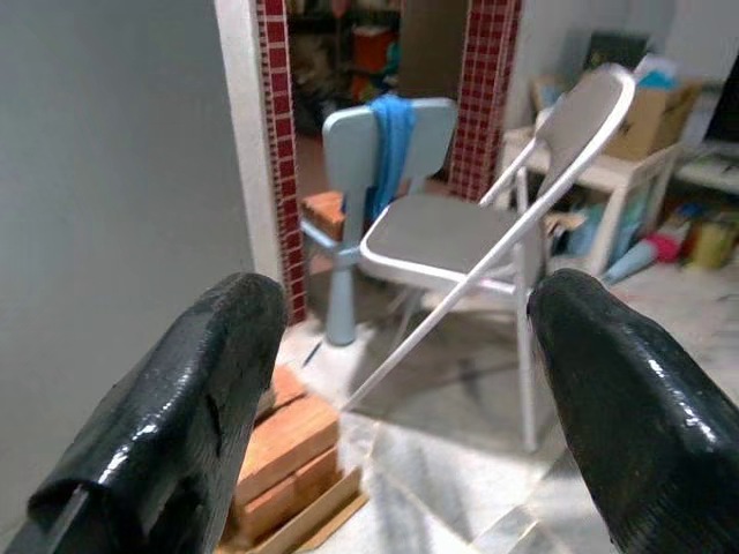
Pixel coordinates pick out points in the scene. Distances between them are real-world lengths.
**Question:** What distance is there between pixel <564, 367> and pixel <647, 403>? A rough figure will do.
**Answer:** 23 millimetres.

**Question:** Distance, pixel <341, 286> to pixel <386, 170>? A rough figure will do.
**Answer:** 322 millimetres.

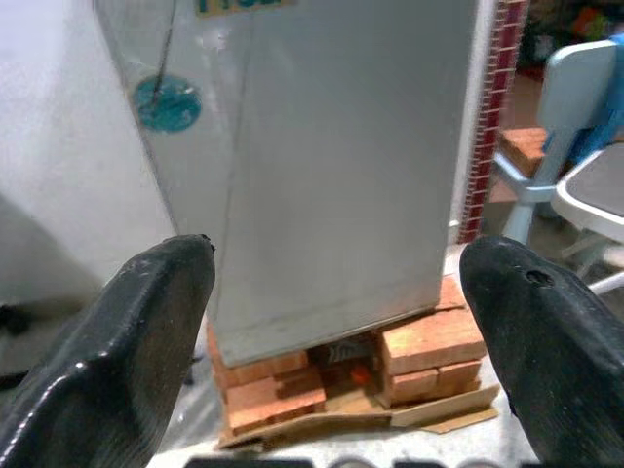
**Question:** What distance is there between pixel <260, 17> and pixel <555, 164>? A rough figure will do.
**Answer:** 827 millimetres.

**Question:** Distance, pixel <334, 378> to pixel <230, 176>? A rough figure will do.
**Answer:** 606 millimetres.

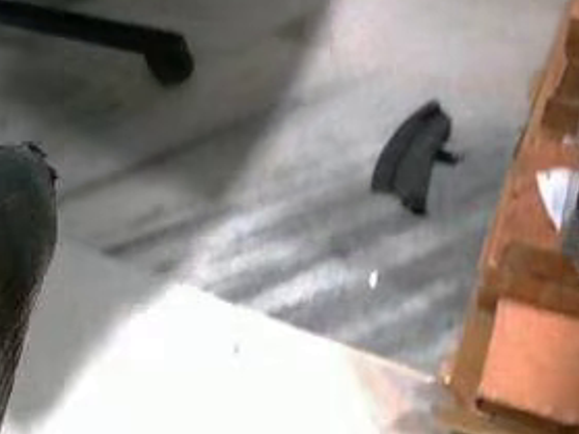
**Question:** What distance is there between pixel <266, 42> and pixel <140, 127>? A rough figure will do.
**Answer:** 176 millimetres.

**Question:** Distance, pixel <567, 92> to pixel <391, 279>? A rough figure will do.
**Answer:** 248 millimetres.

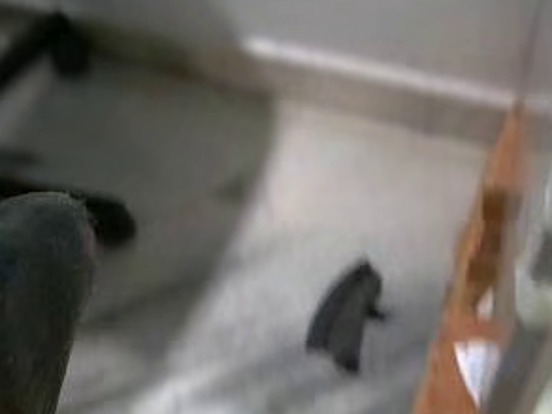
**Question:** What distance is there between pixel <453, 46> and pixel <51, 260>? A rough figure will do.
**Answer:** 802 millimetres.

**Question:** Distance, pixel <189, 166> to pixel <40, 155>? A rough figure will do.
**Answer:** 199 millimetres.

